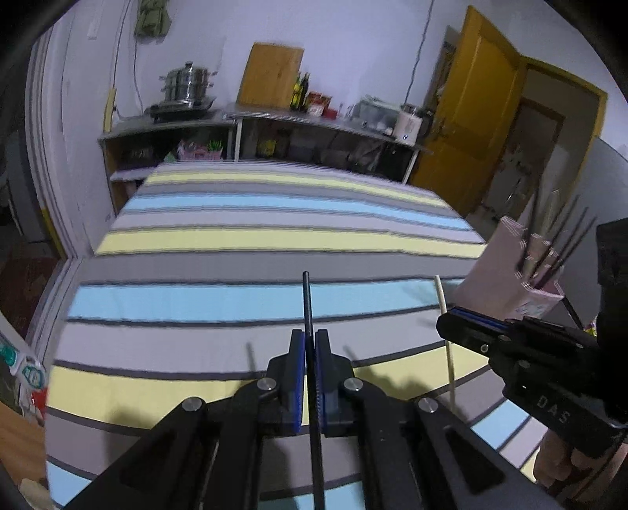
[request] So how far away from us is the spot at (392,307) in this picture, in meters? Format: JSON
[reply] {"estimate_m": 0.277}
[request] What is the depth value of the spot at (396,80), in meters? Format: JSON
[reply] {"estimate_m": 1.222}
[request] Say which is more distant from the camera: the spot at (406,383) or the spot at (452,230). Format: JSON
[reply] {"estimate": "spot at (452,230)"}
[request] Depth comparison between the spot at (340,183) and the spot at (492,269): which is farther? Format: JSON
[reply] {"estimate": "spot at (340,183)"}
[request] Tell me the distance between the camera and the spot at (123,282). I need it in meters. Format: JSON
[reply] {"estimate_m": 0.215}
